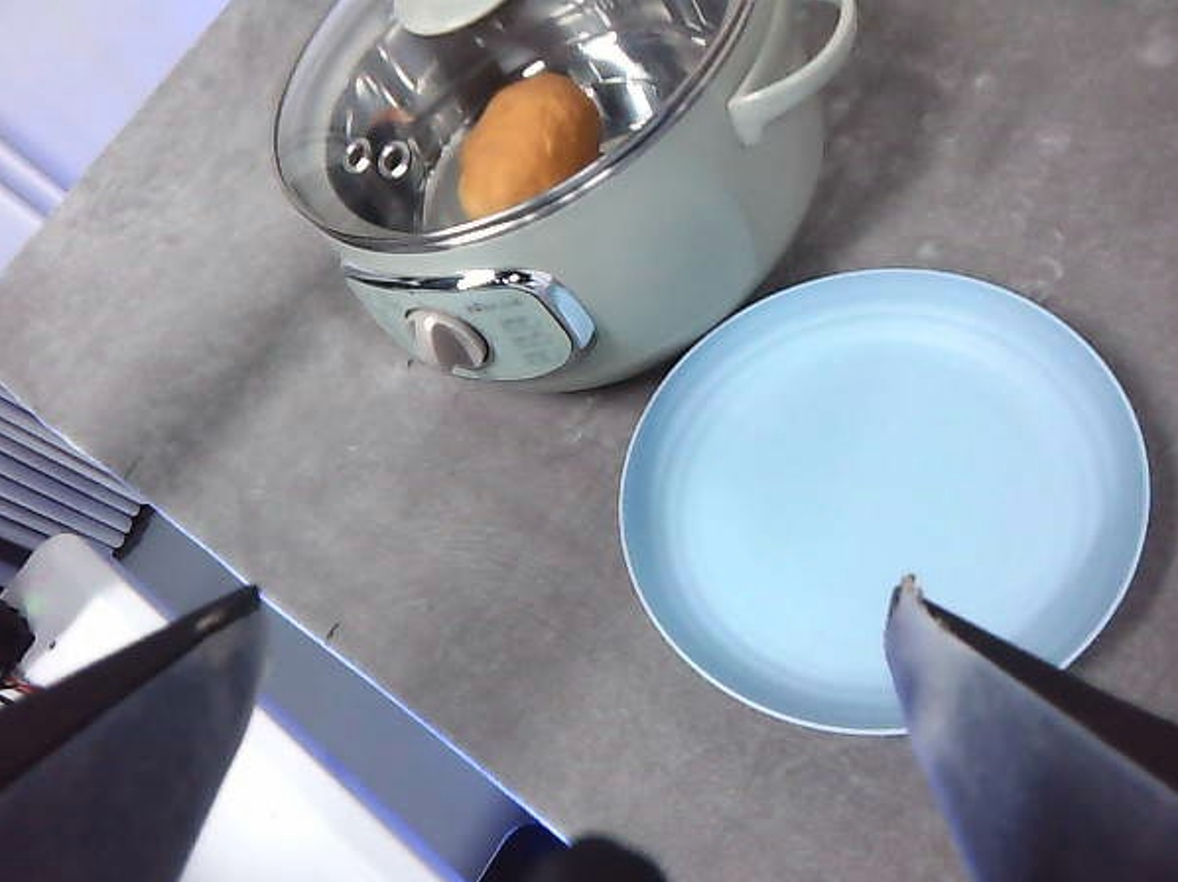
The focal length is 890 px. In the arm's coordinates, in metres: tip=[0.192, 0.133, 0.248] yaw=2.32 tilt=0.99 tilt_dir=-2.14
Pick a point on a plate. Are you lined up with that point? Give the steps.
Plate: pixel (881, 489)
Spot straight below the gripper: (811, 850)
Offset right in the image ≈ 0.048 m
Offset up in the image ≈ 0.133 m
Image right, in the arm's axes = (cos(yaw), sin(yaw)) = (cos(2.32), sin(2.32)) = (-0.681, 0.732)
Image up, in the arm's axes = (-sin(yaw), cos(yaw)) = (-0.732, -0.681)
Move = offset right · image right + offset up · image up = 0.048 · (-0.681, 0.732) + 0.133 · (-0.732, -0.681) = (-0.130, -0.055) m
Goal = tip + move = (0.192, 0.133) + (-0.130, -0.055) = (0.062, 0.078) m
Distance to move = √((-0.130)² + (-0.055)²) = 0.141 m
Lined up (within 0.02 m)? 0.141 ≥ 0.02, so no
